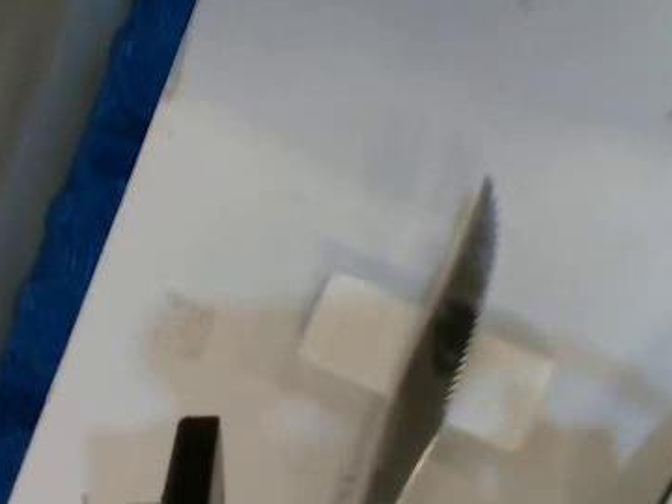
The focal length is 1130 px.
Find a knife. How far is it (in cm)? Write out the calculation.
Location: (428, 389)
Edges: (400, 381), (451, 400)
Span in pixels = √((451 − 400)² + (400 − 381)²) = 54 px
Physical span ≈ 1.7 cm
Depth = focal length × physical span / span in pixels = 1130 × 1.7 / 54 = 35.6 cm
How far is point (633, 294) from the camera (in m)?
0.344
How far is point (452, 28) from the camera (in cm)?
36.7
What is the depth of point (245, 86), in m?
0.385
